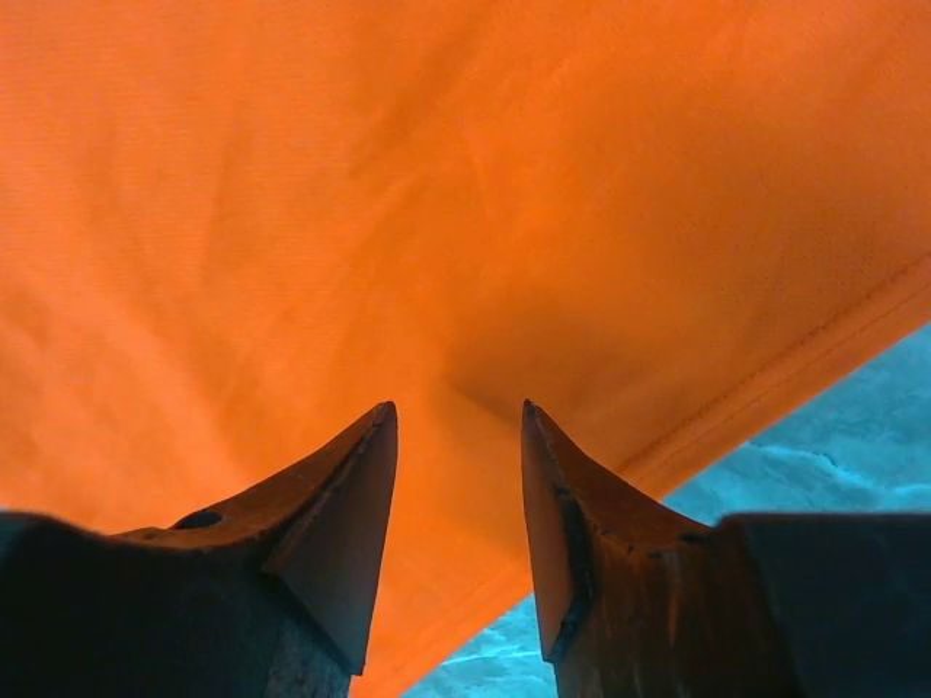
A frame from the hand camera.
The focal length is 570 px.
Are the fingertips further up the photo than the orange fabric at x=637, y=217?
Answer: No.
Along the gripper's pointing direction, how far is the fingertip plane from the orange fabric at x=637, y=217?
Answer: About 0.037 m along the axis.
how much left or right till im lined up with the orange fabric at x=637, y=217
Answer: Close to 0.046 m right.
